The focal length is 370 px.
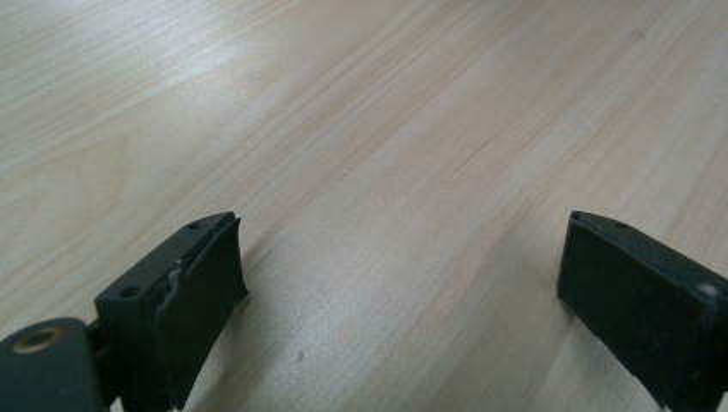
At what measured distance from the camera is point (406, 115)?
5.14 inches

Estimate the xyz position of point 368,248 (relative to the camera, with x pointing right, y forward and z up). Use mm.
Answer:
(1, 108, -12)

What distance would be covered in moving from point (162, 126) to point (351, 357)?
0.331ft

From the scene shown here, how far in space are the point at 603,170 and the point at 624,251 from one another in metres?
0.060

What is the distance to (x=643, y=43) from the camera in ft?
0.479

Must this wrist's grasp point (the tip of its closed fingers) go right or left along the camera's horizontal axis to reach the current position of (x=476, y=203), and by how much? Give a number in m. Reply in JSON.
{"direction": "right", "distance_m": 0.025}

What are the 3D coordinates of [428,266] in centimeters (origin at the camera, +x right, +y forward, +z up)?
(1.8, 10.5, -1.7)

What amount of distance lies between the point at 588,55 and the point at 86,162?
185 mm

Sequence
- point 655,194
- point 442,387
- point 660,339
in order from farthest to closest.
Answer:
point 655,194 > point 442,387 > point 660,339

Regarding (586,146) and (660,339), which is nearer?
(660,339)

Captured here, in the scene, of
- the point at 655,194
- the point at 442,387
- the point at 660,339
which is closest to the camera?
the point at 660,339

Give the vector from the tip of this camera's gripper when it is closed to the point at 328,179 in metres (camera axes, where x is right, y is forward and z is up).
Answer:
(-0.021, 0.005, 0.016)

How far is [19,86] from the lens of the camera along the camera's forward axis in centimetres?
13.8

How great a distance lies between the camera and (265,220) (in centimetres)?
11.2

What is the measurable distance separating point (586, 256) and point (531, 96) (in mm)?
75

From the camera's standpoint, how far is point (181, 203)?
0.115 meters

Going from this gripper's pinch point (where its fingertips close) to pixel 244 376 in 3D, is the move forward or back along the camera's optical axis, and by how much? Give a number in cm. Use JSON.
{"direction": "back", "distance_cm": 2.1}

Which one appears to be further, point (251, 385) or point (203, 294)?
point (251, 385)

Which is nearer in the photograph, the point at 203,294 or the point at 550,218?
the point at 203,294

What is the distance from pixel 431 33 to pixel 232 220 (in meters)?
0.113

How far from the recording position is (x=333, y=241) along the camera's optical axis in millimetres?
109

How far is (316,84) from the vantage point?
138mm

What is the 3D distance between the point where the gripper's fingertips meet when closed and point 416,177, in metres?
0.019

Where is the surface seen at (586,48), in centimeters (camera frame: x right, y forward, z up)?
(8.7, 14.5, 6.2)

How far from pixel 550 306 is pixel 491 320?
17mm

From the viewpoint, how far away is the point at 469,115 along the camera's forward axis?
13.0cm

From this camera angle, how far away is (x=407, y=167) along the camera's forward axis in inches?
4.74
